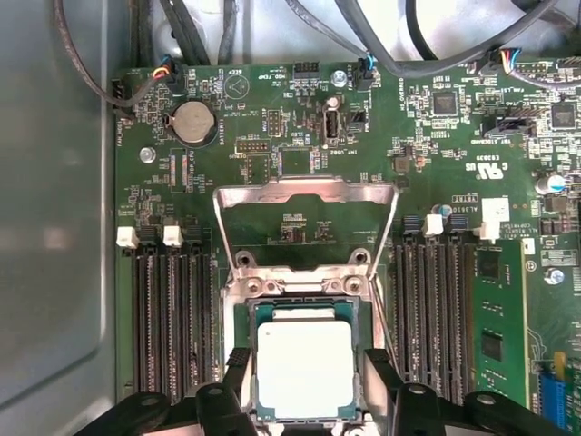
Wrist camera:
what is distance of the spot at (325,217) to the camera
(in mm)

It's roughly 174 mm from the lens.

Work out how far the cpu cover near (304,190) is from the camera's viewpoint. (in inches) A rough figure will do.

Depth: 7 in.

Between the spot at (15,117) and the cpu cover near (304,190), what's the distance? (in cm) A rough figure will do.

approx 11 cm

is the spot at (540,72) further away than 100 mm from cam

yes

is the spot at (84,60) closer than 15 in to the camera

yes

